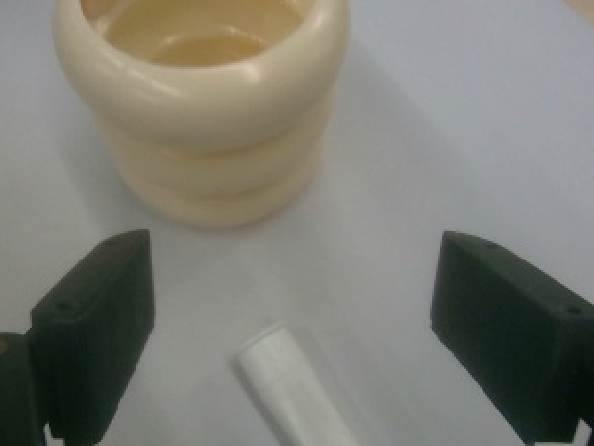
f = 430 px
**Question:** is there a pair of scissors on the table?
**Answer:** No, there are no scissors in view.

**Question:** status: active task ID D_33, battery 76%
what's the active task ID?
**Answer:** The active task ID is D_33.

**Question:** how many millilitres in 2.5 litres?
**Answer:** 2500 mL

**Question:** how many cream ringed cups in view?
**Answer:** Just one

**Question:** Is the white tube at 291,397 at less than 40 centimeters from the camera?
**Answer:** Yes

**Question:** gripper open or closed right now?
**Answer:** Open

